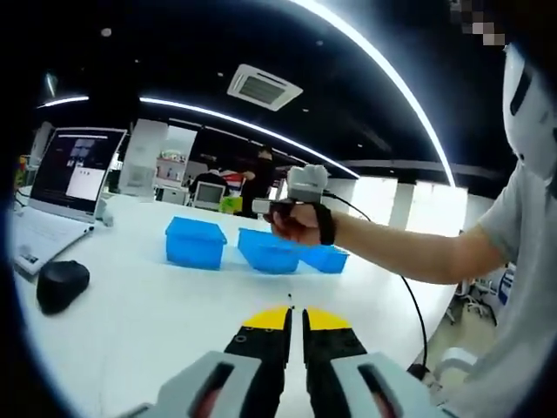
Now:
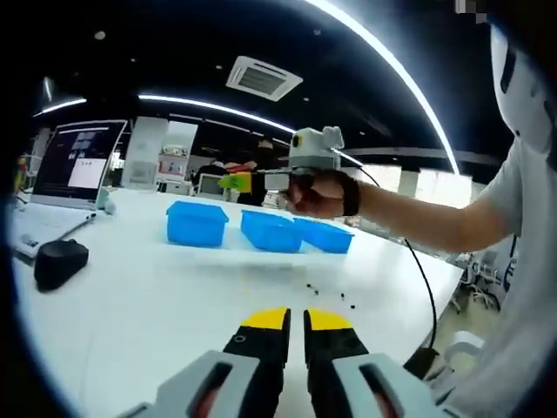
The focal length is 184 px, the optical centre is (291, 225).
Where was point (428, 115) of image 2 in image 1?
[426, 129]
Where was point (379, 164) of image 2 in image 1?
[375, 176]
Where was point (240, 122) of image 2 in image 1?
[239, 130]
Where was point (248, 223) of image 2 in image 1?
[245, 243]
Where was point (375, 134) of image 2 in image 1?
[373, 147]
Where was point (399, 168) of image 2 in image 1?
[395, 180]
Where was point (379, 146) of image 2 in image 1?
[376, 159]
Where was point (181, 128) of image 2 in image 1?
[180, 133]
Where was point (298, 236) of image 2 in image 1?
[295, 257]
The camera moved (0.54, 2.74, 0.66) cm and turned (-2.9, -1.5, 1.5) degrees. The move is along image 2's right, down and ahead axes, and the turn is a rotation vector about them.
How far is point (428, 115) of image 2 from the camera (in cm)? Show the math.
In image 1: (426, 129)
Lens distortion: too large to triangulate
Depth ≈ 165.1 cm
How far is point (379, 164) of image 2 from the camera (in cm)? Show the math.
In image 1: (375, 176)
Lens distortion: too large to triangulate
Depth ≈ 453.8 cm
